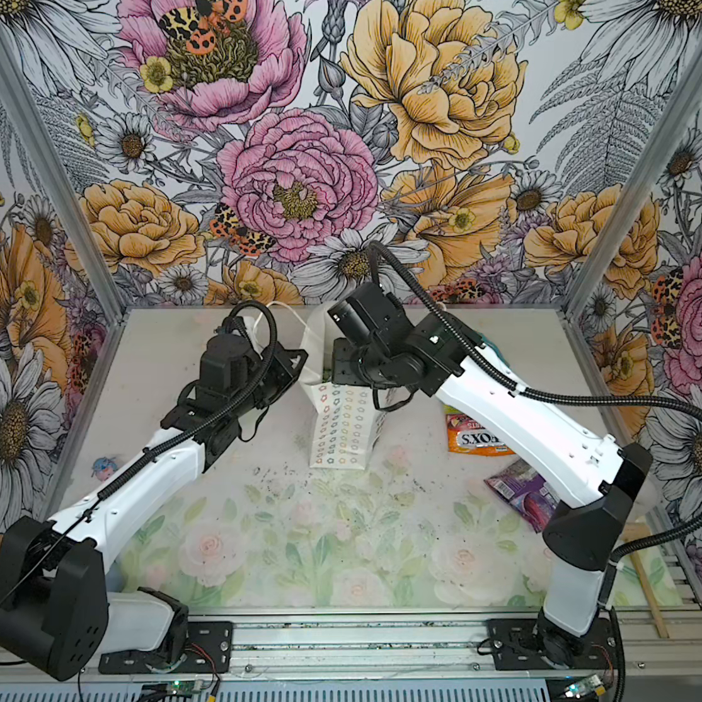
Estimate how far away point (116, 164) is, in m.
0.98
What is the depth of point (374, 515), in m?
0.90
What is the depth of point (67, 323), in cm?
105.0
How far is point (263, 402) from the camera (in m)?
0.71
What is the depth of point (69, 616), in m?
0.41
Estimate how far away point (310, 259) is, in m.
1.16
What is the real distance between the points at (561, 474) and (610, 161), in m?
0.80
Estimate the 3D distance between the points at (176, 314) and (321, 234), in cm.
44.1
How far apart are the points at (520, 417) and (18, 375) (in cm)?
86.2
